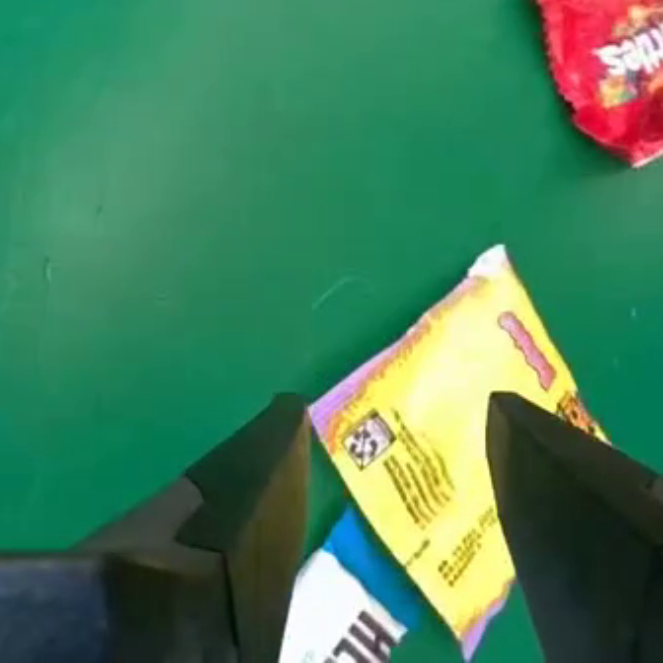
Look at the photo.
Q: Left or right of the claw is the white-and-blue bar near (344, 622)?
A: left
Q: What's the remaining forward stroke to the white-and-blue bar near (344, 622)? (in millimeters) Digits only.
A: 17
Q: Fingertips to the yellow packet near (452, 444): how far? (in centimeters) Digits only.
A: 6.0
